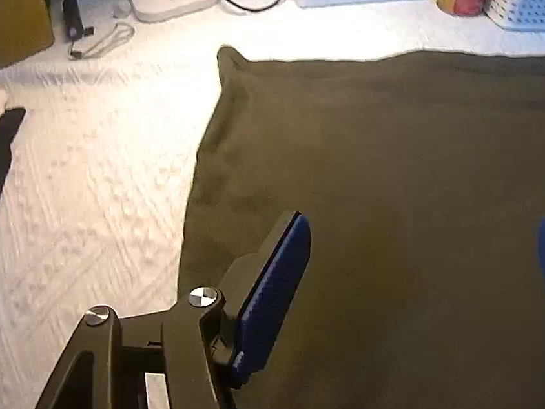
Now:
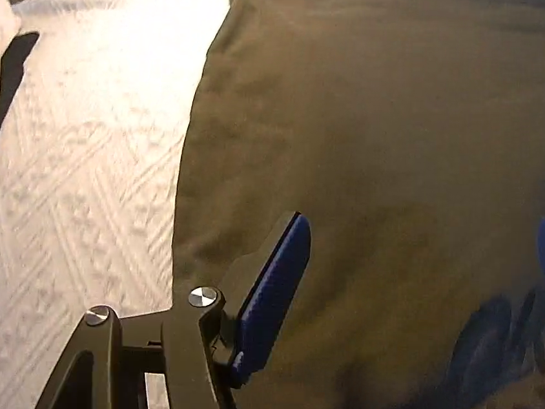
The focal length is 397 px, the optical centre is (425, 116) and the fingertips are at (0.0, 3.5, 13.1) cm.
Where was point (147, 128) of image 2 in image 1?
[141, 239]
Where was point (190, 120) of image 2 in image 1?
[184, 237]
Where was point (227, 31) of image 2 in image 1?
[219, 125]
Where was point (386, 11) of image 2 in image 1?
[388, 91]
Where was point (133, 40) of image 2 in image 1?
[122, 127]
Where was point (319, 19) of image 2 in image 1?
[316, 107]
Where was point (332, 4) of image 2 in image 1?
[331, 85]
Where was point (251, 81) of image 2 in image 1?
[246, 191]
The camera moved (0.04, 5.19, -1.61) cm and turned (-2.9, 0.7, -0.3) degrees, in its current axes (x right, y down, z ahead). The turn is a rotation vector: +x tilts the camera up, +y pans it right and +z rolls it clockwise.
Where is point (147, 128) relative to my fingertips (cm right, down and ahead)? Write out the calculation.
In image 1: (141, 239)
Lens distortion: too large to triangulate
Depth ≈ 18.6 cm
Right of the camera ≈ -15.8 cm
Down from the camera ≈ 0.7 cm
Offset = (right, down, depth) - fingertips = (-15.8, 0.7, 18.6) - (0.0, 3.5, 13.1) = (-15.8, -2.8, 5.5) cm
Between the fingers? no
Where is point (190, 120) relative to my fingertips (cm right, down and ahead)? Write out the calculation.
In image 1: (184, 237)
Lens distortion: too large to triangulate
Depth ≈ 19.6 cm
Right of the camera ≈ -13.3 cm
Down from the camera ≈ 0.2 cm
Offset = (right, down, depth) - fingertips = (-13.3, 0.2, 19.6) - (0.0, 3.5, 13.1) = (-13.3, -3.3, 6.5) cm
Between the fingers? no
